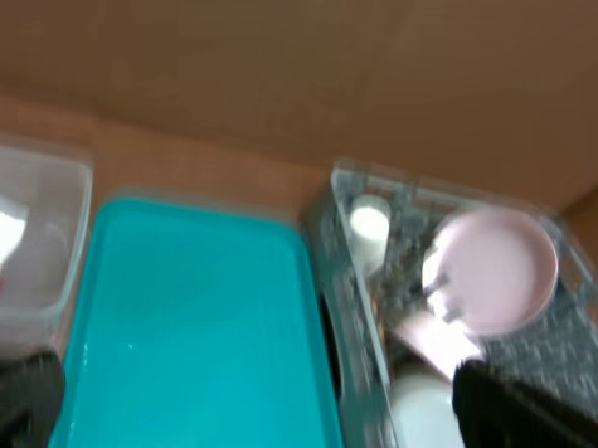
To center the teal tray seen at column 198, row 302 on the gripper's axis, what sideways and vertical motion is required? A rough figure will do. 8 cm to the left / 24 cm down
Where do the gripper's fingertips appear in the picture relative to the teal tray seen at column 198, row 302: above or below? below
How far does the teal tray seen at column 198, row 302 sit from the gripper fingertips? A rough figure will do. 43 cm
